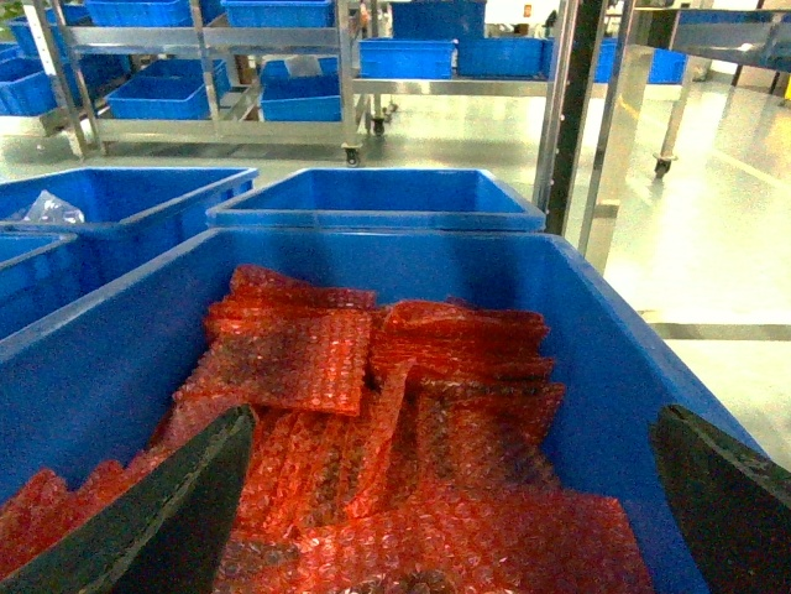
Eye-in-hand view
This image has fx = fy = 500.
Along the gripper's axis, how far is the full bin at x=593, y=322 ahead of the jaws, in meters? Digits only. 0.208
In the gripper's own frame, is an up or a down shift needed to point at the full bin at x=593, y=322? down
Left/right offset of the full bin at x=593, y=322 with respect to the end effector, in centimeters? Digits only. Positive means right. 11.5
